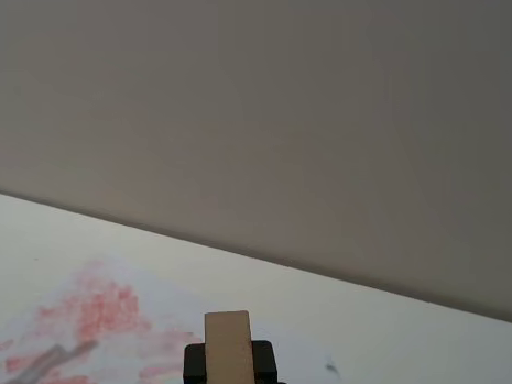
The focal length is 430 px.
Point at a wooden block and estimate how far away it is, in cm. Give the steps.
Position in the image: (229, 338)
Edge pixels: (207, 379), (254, 376)
Span in pixels = √((254 − 207)² + (379 − 376)²) = 47 px
True span ≈ 1.6 cm
Depth = focal length × true span ÷ span in pixels = 430 × 1.6 ÷ 47 = 14.6 cm
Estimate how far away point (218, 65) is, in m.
0.362
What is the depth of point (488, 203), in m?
0.316
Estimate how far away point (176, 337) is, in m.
0.373
